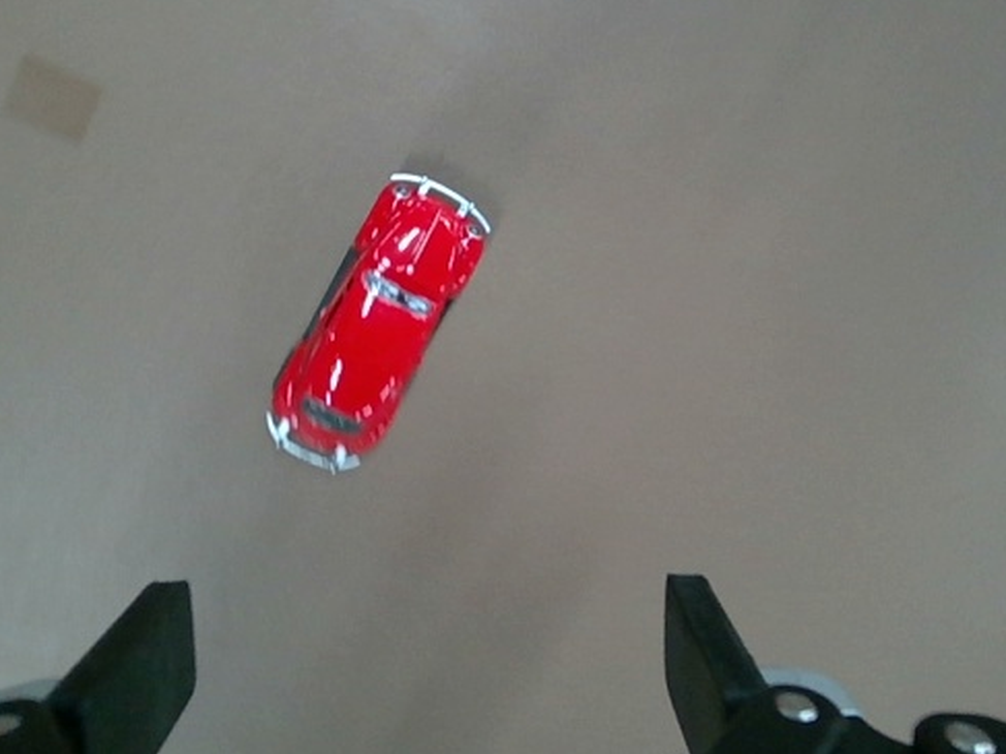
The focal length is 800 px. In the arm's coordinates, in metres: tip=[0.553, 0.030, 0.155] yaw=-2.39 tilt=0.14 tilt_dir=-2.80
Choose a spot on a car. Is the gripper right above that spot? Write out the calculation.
Car: at (341, 385)
Going straight down, the gripper lands at: (407, 388)
Error right in the picture: about -0.024 m
Error up in the picture: about 0.010 m
Picture right, in the arm's axes = (cos(yaw), sin(yaw)) = (cos(-2.39), sin(-2.39)) = (-0.731, -0.683)
Picture up, in the arm's axes = (-sin(yaw), cos(yaw)) = (0.683, -0.731)
Move = error right * picture right + error up * picture up = -0.024 * (-0.731, -0.683) + 0.010 * (0.683, -0.731) = (0.024, 0.009) m
Target = tip + move = (0.553, 0.030) + (0.024, 0.009) = (0.577, 0.039) m
Distance to move = sqrt(0.024^2 + 0.009^2) = 0.026 m
Lined up (within 0.02 m)? 0.026 >= 0.02, so no
